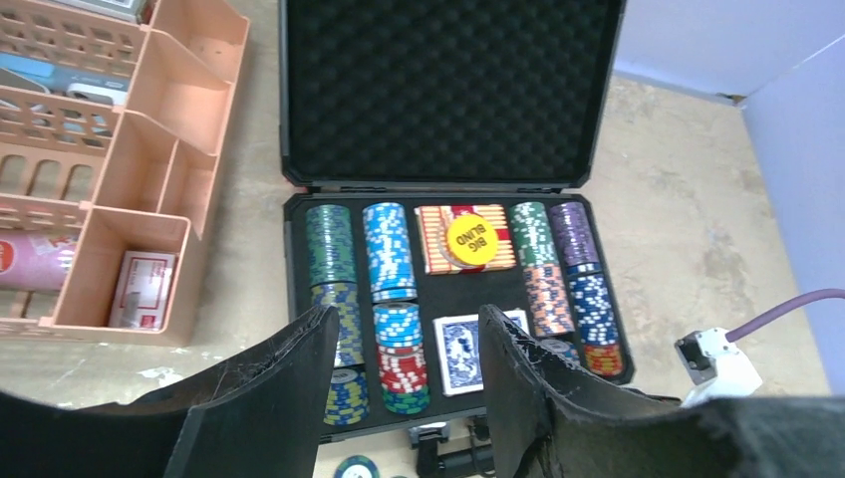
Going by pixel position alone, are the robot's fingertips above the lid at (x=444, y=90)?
Nope
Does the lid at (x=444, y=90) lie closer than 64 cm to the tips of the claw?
Yep
